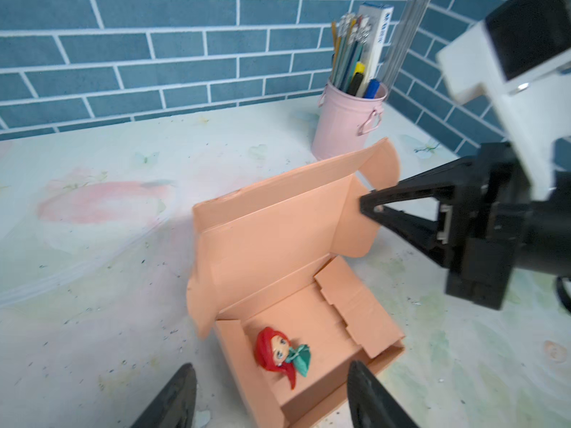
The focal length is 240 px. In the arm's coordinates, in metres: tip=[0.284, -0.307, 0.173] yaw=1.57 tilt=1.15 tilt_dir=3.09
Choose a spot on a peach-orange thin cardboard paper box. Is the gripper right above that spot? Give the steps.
Peach-orange thin cardboard paper box: at (268, 277)
Going straight down, the gripper lands at: (247, 407)
Error right in the image ~ 0.014 m
Error up in the image ~ 0.098 m
Image right, in the arm's axes = (cos(yaw), sin(yaw)) = (cos(1.57), sin(1.57)) = (0.001, 1.000)
Image up, in the arm's axes = (-sin(yaw), cos(yaw)) = (-1.000, 0.001)
Move = error right * image right + error up * image up = 0.014 * (0.001, 1.000) + 0.098 * (-1.000, 0.001) = (-0.098, 0.014) m
Target = tip + move = (0.284, -0.307) + (-0.098, 0.014) = (0.186, -0.293) m
Length of the move = sqrt((-0.098)**2 + 0.014**2) = 0.099 m
Lined up (within 0.02 m)? 0.099 >= 0.02, so no
